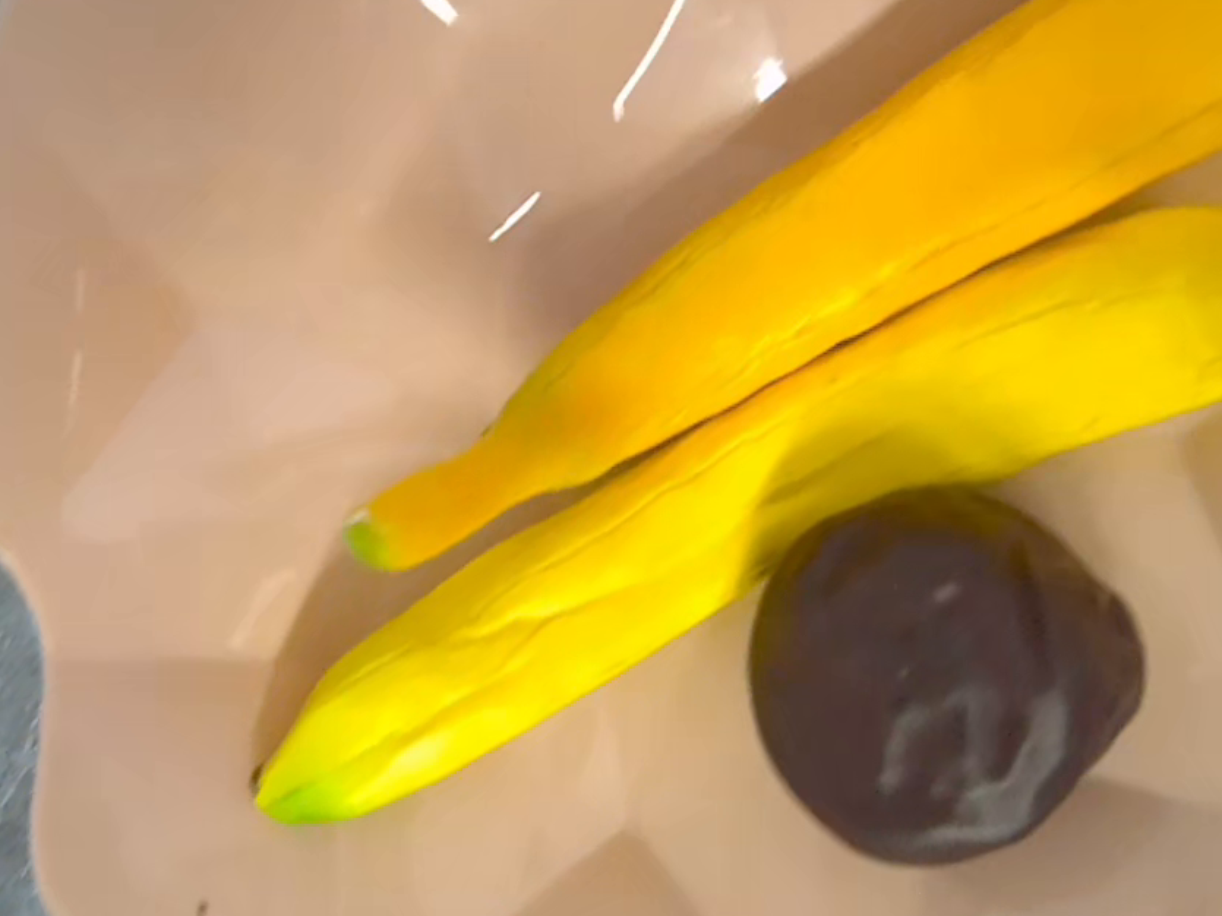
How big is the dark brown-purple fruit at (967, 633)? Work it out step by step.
Real size ≈ 5.6 cm
Edge pixels: (800, 801), (1060, 541)
Size in pixels = sqrt((1060 - 800)^2 + (801 - 541)^2) = 368 px
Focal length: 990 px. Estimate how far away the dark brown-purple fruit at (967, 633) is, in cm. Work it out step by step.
Distance = focal length * real size / size in pixels = 990 * 5.6 / 368 = 15.1 cm
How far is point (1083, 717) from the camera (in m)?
0.14
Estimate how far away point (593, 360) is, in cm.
16.7
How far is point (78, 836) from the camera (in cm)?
16.4
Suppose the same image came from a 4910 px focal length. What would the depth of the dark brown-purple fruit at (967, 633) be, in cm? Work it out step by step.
Distance = focal length * real size / size in pixels = 4910 * 5.6 / 368 = 74.7 cm
